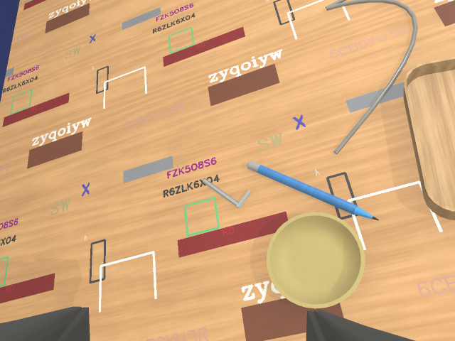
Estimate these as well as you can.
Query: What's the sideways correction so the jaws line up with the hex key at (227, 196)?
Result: Probably 0.7 centimeters right.
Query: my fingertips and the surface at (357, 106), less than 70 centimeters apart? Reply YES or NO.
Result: YES
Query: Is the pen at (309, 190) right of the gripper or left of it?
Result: That's right.
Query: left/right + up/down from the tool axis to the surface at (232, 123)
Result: You'd go 1.1 centimeters right and 6.0 centimeters up.
